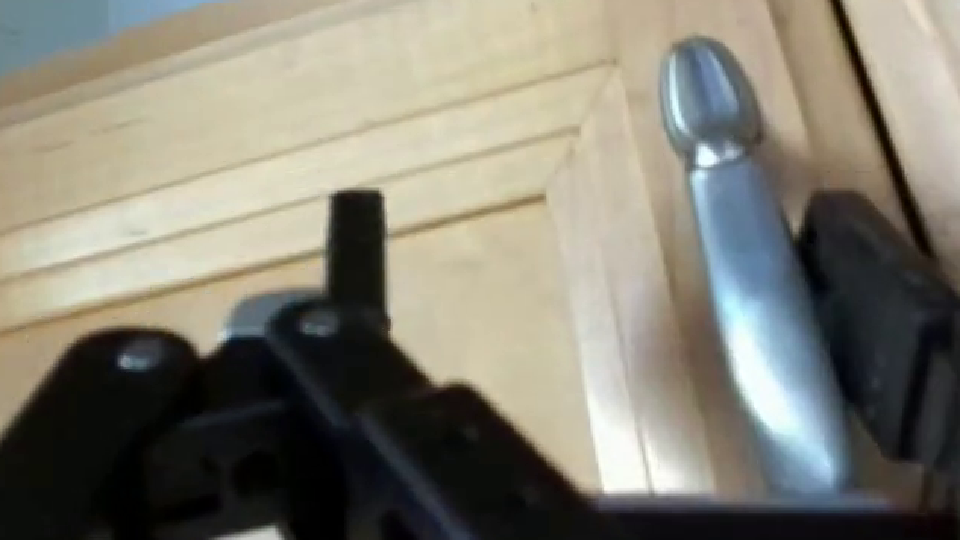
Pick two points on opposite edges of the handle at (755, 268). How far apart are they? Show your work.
Actual size ≈ 1.3 cm
Opposite edges: (709, 282), (796, 257)
Size in the image = √((796 - 709)² + (282 - 257)²) = 91 px
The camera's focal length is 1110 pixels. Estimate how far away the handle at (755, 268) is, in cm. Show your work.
Depth = focal length × actual size / size in the image = 1110 × 1.3 / 91 = 15.9 cm
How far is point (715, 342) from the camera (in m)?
0.174
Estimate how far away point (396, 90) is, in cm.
22.0
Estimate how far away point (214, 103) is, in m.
0.234
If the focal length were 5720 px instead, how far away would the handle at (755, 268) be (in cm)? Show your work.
Depth = focal length × actual size / size in the image = 5720 × 1.3 / 91 = 81.7 cm
